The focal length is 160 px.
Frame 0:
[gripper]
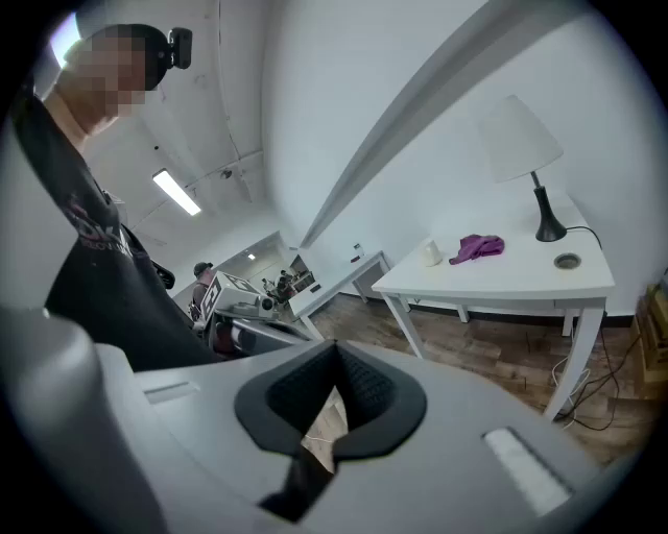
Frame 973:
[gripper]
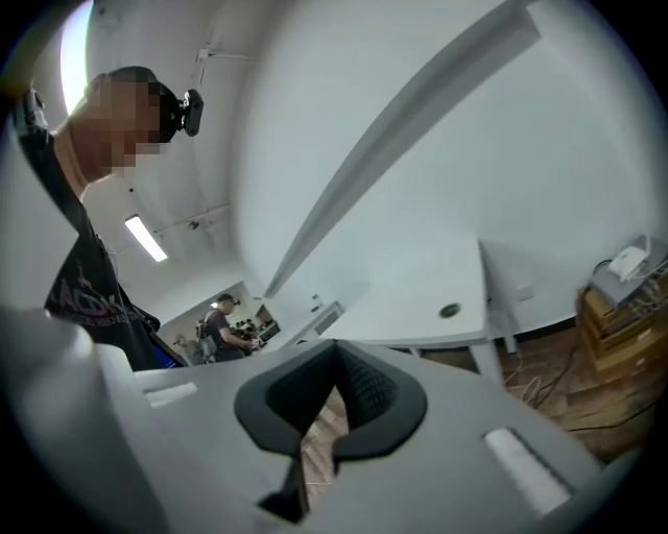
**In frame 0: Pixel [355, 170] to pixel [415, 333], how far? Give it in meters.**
It comes to 1.24m.

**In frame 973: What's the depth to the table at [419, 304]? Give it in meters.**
It's roughly 0.52m from the lens.

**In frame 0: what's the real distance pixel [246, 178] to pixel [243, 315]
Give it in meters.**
roughly 3.38m

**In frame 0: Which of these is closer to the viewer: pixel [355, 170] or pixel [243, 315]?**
That would be pixel [243, 315].

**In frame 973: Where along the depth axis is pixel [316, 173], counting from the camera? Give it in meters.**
I'd say 0.90m.

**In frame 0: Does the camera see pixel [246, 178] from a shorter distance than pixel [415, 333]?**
nope

